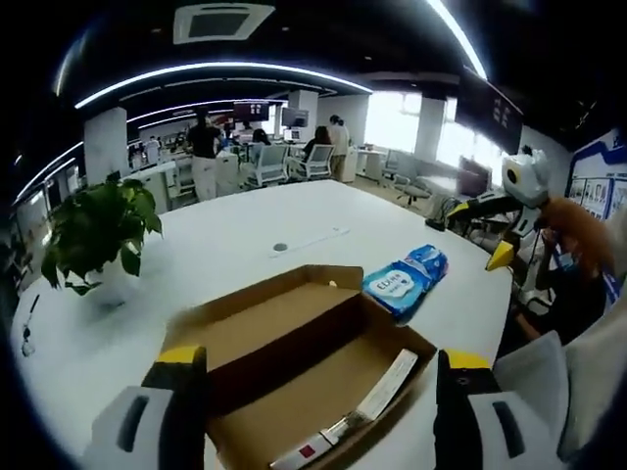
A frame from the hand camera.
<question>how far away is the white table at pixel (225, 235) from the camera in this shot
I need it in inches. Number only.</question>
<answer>23.9</answer>
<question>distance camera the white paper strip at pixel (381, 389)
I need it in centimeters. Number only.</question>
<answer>20.7</answer>
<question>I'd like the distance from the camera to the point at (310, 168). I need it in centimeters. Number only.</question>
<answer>278.8</answer>
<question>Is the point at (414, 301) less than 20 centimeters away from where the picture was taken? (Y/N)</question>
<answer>N</answer>
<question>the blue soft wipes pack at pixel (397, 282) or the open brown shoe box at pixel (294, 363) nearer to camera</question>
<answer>open brown shoe box</answer>
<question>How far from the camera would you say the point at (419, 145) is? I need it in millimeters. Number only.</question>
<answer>3770</answer>
